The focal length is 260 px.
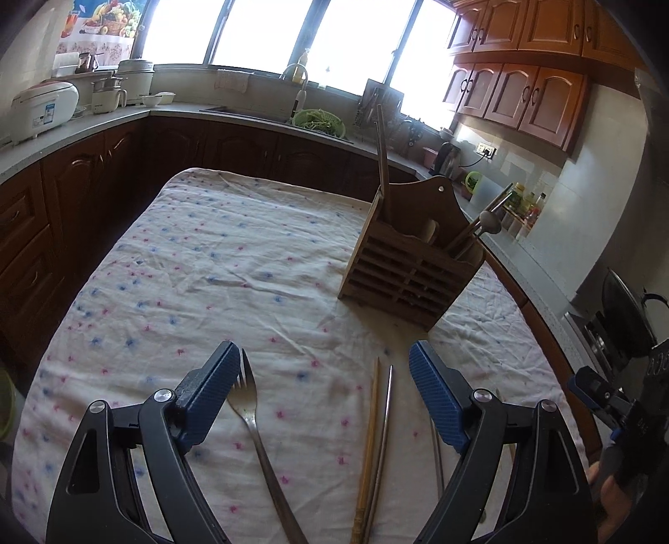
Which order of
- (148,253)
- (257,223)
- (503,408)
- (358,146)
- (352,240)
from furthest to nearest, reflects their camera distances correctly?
1. (358,146)
2. (352,240)
3. (257,223)
4. (148,253)
5. (503,408)

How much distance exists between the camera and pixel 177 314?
0.233 m

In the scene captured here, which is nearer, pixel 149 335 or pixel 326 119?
pixel 149 335

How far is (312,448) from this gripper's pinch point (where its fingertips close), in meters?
0.117

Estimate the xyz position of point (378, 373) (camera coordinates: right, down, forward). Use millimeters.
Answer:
(60, 105, 258)

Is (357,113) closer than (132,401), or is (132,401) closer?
(132,401)

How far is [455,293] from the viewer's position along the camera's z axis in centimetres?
29.5

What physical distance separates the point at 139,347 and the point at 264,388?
0.407 feet

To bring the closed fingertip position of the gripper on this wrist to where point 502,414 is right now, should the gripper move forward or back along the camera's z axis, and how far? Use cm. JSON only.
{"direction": "back", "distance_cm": 7.2}

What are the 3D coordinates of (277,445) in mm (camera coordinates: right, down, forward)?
(-36, 135, 171)

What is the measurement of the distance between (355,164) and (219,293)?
1.117 m

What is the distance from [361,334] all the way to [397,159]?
4.208ft

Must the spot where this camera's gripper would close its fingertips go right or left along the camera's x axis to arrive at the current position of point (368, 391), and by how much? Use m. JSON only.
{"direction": "right", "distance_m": 0.047}

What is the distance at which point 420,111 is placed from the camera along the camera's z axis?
160.6 centimetres

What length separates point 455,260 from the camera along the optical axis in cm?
27.2

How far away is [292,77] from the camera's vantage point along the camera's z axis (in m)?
1.292

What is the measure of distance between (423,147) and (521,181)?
72.5 centimetres

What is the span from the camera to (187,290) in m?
0.261

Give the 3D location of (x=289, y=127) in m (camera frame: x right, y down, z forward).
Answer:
(-0.150, -0.693, 1.071)

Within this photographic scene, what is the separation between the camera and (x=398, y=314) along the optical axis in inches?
13.22

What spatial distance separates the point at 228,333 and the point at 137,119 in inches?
49.36

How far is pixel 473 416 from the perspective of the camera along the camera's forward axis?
6.5 centimetres

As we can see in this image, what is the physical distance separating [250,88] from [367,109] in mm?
768

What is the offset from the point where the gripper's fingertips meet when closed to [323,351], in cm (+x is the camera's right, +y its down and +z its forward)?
(0.2, 4.5, 13.0)

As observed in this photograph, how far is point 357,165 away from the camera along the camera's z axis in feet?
3.936

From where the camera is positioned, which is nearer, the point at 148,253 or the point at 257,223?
the point at 148,253

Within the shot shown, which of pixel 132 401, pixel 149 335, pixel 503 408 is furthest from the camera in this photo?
pixel 149 335
